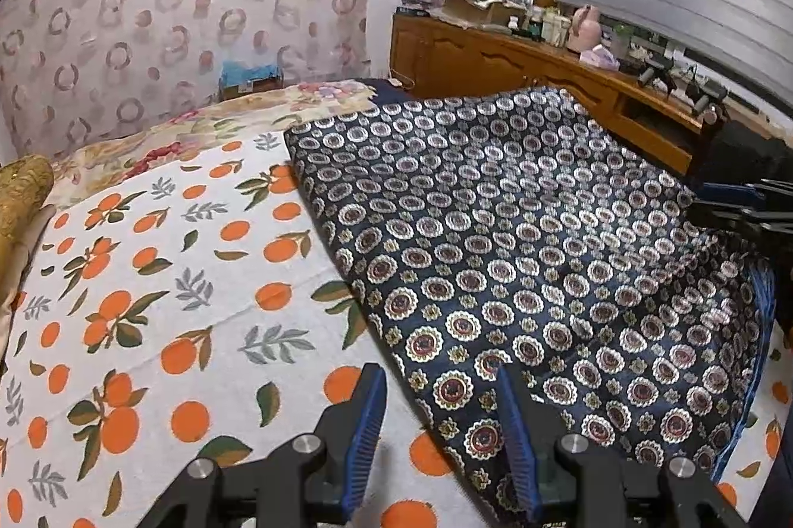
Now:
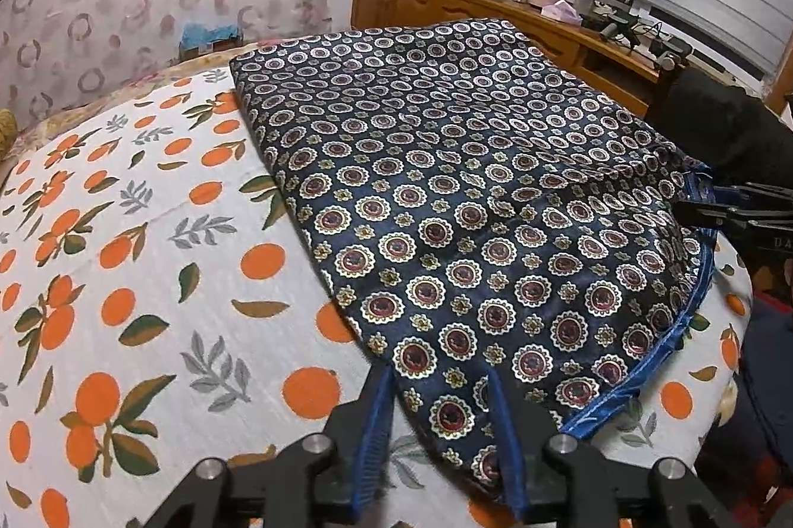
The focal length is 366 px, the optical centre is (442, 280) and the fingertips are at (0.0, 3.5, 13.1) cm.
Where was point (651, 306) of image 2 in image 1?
[714, 427]
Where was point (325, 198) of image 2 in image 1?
[413, 319]
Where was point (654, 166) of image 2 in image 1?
[715, 250]
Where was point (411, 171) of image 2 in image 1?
[495, 287]
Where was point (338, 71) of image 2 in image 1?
[402, 152]
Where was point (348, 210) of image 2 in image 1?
[438, 330]
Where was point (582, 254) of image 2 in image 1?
[657, 380]
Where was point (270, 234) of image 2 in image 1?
[351, 354]
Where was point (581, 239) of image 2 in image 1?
[655, 363]
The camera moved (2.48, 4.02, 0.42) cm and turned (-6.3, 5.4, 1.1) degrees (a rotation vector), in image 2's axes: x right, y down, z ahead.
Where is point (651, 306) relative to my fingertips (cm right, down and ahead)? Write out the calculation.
Match in image 1: (714, 427)
Lens distortion: too large to triangulate
Estimated depth ~ 14.7 cm
Right of the camera ~ 9.5 cm
Down from the camera ~ 1.2 cm
From the fingertips = (right, down, depth) - fingertips = (9.5, 1.2, 14.7) - (0.0, 3.5, 13.1) = (9.5, -2.3, 1.6) cm
Is that point where the fingertips would close? no
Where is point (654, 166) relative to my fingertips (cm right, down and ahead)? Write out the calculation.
Match in image 1: (715, 250)
Lens distortion: too large to triangulate
Estimated depth ~ 23.6 cm
Right of the camera ~ 16.2 cm
Down from the camera ~ -8.7 cm
From the fingertips = (right, down, depth) - fingertips = (16.2, -8.7, 23.6) - (0.0, 3.5, 13.1) = (16.2, -12.2, 10.5) cm
Is that point where the fingertips would close? no
